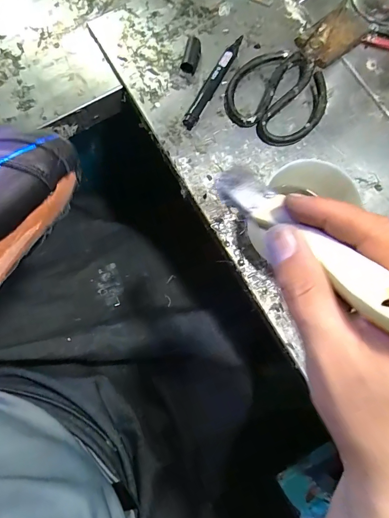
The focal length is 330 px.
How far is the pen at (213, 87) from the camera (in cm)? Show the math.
Edges: (241, 35), (185, 128)
Actual span across the view ≈ 12.4 cm
Span in the image = sqrt((241 - 185)^2 + (128 - 35)^2) = 109 px
Distance from the camera = focal length * actual span / span in the image = 330 * 12.4 / 109 = 37.5 cm
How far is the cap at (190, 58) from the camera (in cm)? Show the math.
Edges: (196, 36), (186, 73)
Actual span across the view ≈ 4.5 cm
Span in the image = sqrt((196 - 186)^2 + (73 - 36)^2) = 38 px
Distance from the camera = focal length * actual span / span in the image = 330 * 4.5 / 38 = 39.1 cm
